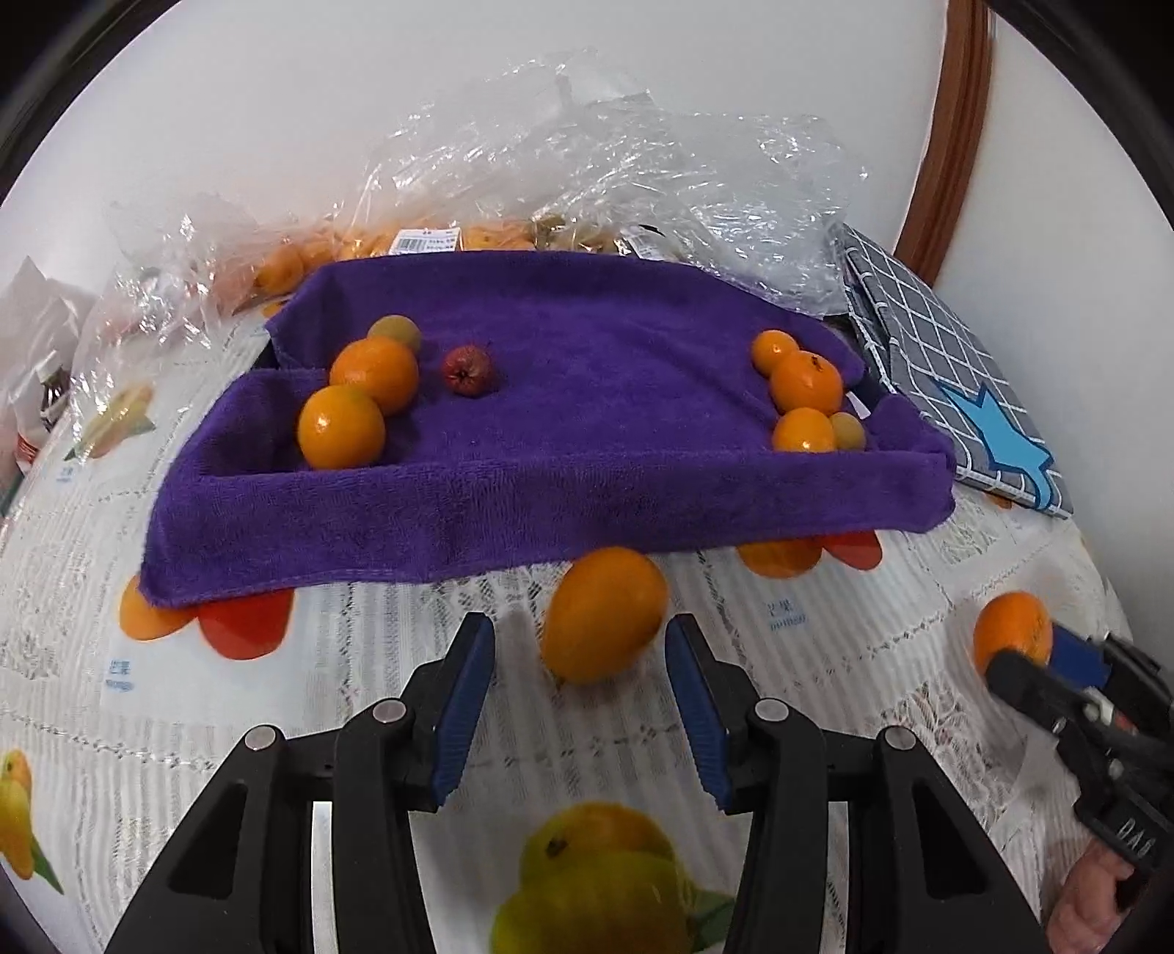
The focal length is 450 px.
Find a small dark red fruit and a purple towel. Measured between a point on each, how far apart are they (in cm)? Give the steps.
Small dark red fruit: at (467, 369), depth ≈ 18.7 cm
Purple towel: at (629, 419), depth ≈ 20.4 cm
Gap in the image plane ≈ 7.5 cm
Depth gap = 20.4 - 18.7 = 1.7 cm
Straight-line distance = sqrt(gap in the image plane^2 + depth gap^2) = sqrt(7.5^2 + 1.7^2) = 7.7 cm
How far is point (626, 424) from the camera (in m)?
0.20
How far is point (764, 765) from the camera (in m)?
0.07
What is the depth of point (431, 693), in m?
0.09
